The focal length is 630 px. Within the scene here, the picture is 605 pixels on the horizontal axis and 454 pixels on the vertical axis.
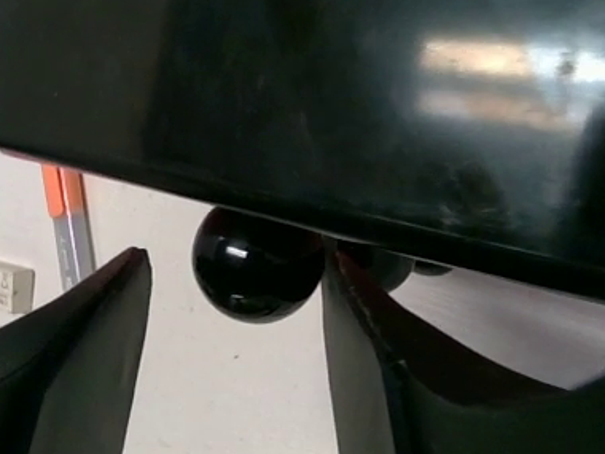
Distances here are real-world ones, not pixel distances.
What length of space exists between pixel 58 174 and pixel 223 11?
316mm

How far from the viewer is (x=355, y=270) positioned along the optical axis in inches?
5.14

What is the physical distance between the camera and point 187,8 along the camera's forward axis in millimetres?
115

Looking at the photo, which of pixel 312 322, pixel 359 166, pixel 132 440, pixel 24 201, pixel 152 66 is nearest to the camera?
pixel 359 166

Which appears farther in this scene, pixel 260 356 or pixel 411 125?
pixel 260 356

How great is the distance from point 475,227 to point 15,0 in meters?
0.119

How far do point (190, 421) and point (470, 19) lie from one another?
0.315m

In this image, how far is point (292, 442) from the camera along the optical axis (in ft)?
1.058

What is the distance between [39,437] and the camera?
76 millimetres

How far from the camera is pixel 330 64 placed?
10.0 cm

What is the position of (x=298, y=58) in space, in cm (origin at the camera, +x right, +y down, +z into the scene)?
(-0.1, -2.8, 10.3)

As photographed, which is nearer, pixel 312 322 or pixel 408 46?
pixel 408 46

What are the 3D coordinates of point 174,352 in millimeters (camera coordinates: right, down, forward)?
(-75, 73, 362)

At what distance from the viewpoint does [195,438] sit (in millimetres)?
356

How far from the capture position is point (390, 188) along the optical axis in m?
0.096

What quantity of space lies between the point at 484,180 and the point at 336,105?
2.6 cm

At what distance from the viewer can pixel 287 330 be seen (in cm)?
32.3

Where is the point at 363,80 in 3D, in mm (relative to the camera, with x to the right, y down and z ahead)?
(10, -23, 98)

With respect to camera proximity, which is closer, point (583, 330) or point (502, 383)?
point (502, 383)

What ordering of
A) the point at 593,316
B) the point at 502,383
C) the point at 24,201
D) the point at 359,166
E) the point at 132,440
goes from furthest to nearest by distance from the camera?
the point at 24,201
the point at 132,440
the point at 593,316
the point at 359,166
the point at 502,383

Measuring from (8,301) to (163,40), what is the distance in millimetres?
359

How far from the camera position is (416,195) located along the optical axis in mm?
95

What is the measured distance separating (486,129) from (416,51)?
16 millimetres
